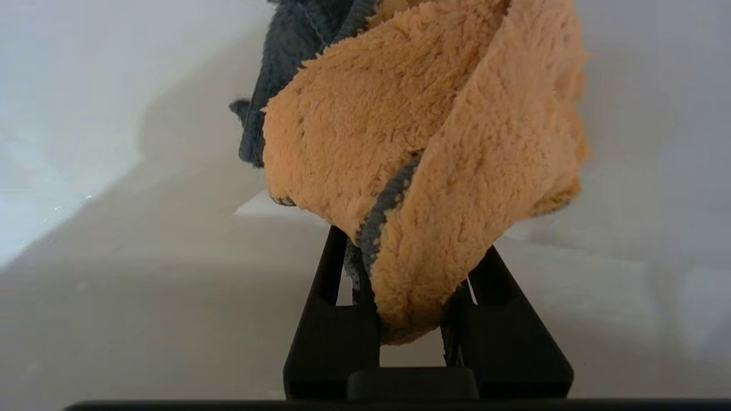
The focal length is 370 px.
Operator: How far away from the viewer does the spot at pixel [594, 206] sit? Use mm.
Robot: approx. 137mm
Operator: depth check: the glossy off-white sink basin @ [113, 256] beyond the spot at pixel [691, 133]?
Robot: yep
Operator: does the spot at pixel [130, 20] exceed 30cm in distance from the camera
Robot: nope
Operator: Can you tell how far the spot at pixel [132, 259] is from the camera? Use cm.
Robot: approx. 17.5cm
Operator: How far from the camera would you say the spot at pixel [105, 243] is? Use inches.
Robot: approx. 6.8in
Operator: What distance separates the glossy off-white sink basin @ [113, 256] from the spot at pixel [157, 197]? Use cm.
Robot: approx. 4.2cm
